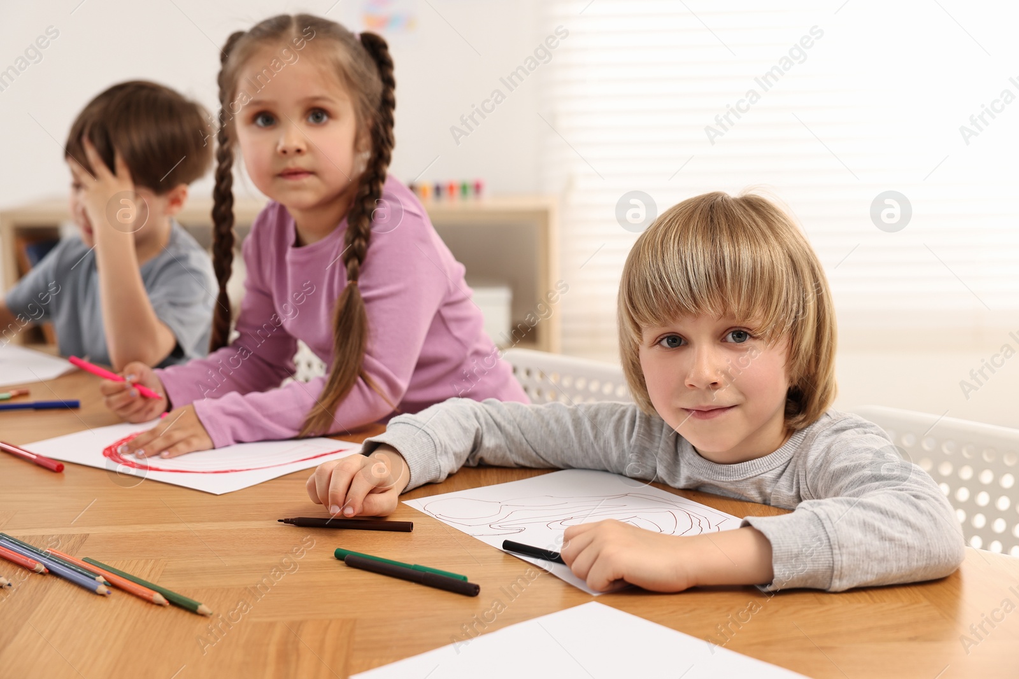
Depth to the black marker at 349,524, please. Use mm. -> Roughly 1138 millimetres.
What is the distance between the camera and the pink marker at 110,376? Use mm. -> Roughly 1581 millimetres.
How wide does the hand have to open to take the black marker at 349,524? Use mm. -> Roughly 9 millimetres.
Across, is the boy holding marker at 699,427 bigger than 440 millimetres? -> No.
